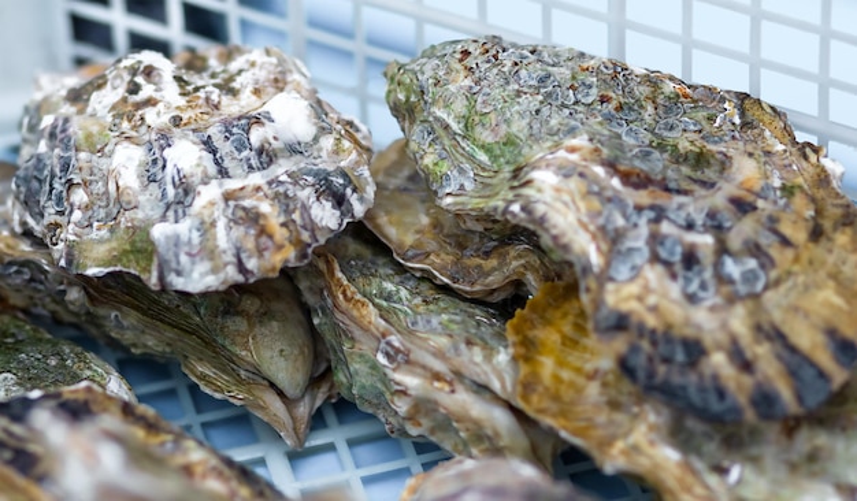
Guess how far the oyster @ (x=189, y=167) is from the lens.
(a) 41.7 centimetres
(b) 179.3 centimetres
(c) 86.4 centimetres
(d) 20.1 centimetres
a
